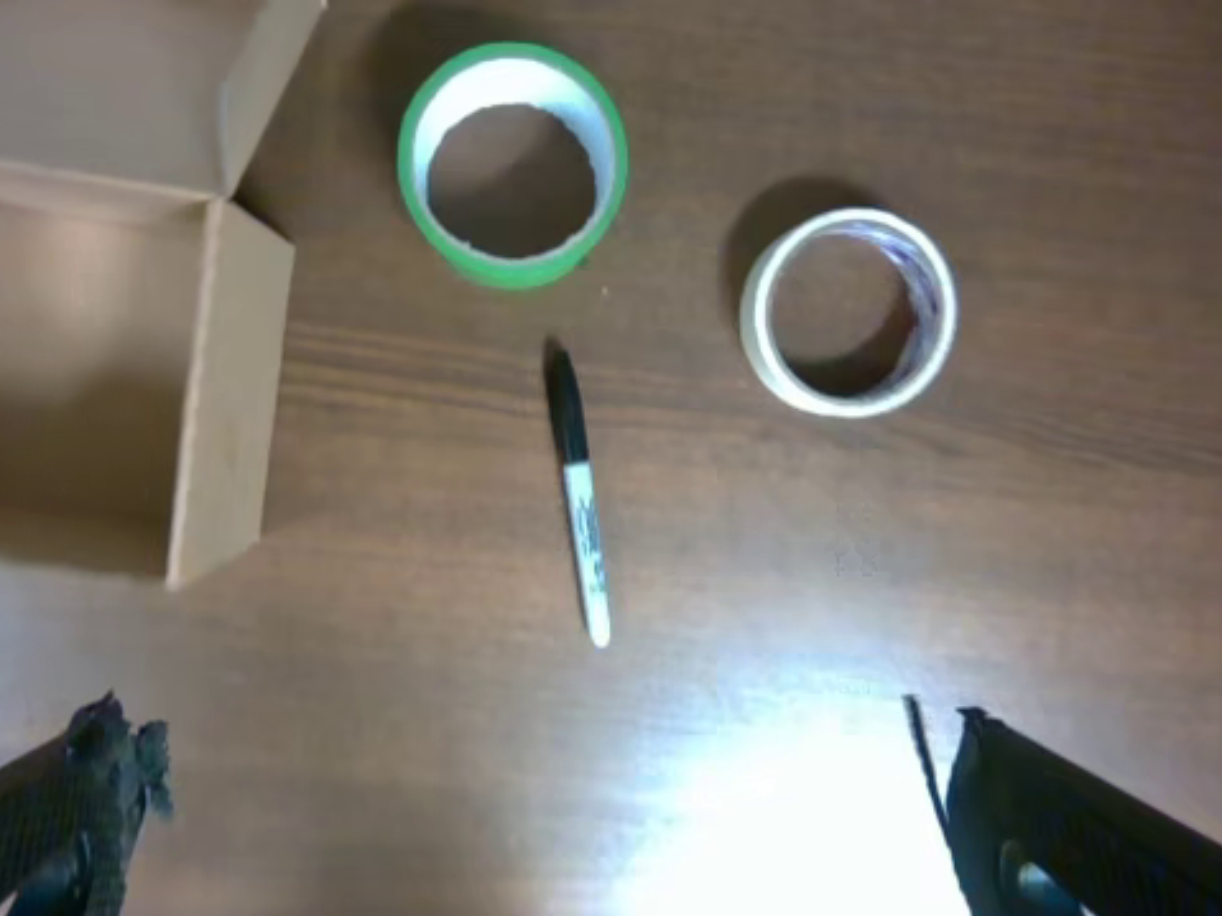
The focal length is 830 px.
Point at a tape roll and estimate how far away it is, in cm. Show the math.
Pixel: (498, 75)
Edge pixels: (429, 77), (595, 243)
Size in the image = sqrt((595 - 429)^2 + (243 - 77)^2) = 235 px
Actual size ≈ 8.9 cm
Distance = focal length * actual size / size in the image = 830 * 8.9 / 235 = 31.4 cm
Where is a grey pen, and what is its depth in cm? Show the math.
Pixel: (557, 361)
Edge pixels: (554, 342), (605, 646)
Size in the image = sqrt((605 - 554)^2 + (646 - 342)^2) = 308 px
Actual size ≈ 14.3 cm
Distance = focal length * actual size / size in the image = 830 * 14.3 / 308 = 38.5 cm
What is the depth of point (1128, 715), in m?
0.41
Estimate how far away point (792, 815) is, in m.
0.41
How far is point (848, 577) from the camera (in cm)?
39.8
